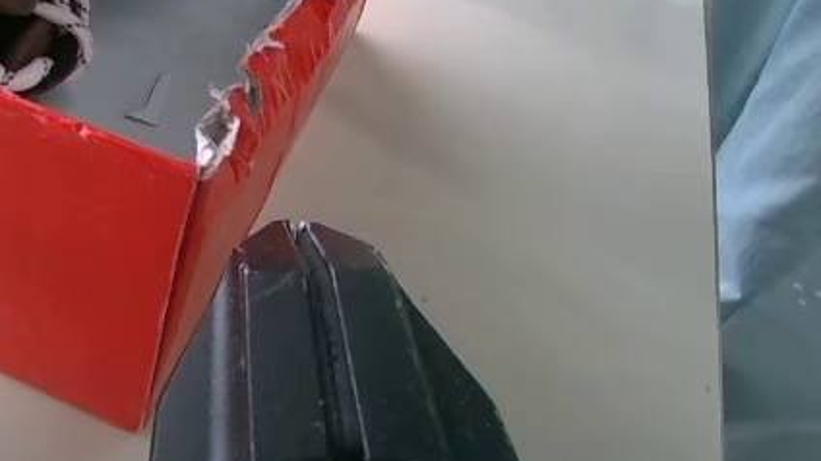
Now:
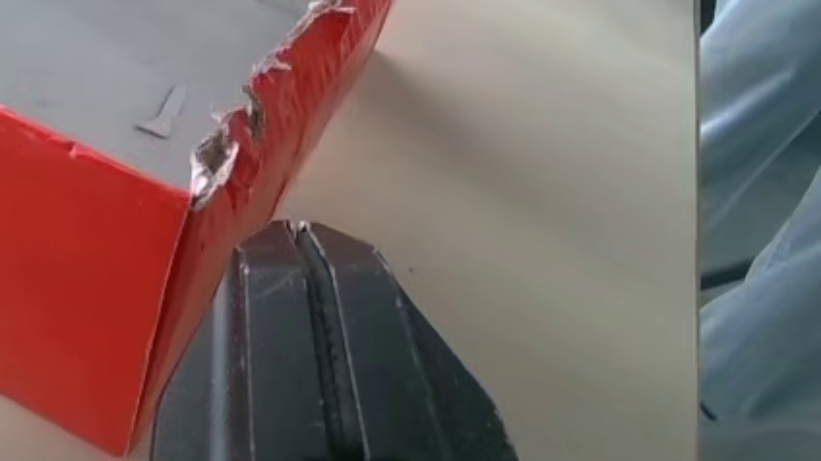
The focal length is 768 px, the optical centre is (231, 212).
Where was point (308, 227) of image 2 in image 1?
on the gripper
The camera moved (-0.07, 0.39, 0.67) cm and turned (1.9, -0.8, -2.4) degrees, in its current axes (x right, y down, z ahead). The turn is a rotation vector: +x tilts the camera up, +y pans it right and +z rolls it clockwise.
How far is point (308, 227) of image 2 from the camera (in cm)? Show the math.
Same point in image 1: it moves with the camera, so can't triangulate
Depth ≈ 8.3 cm
